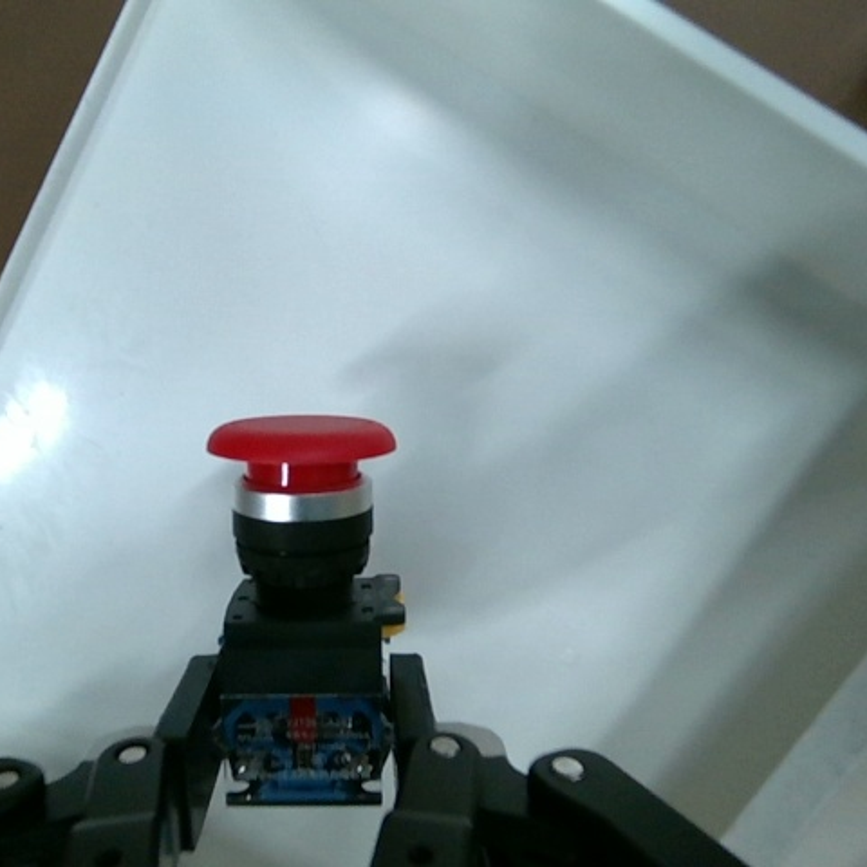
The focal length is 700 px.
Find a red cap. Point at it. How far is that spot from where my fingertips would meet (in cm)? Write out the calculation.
Where the fingertips would meet: at (304, 690), depth ≈ 16.4 cm
Red cap: at (293, 452), depth ≈ 13.9 cm
Forward = object depth − fingertip depth = 13.9 − 16.4 = -2.5 cm
Right of the fingertips ≈ -0.1 cm
Down from the fingertips ≈ -5.7 cm
Straight-line distance = √(forward² + right² + down²) = √((-2.5)² + (-0.1)² + (-5.7)²) = 6.2 cm
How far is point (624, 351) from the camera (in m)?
0.19
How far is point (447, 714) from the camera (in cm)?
21.5
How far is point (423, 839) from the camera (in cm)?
8.7
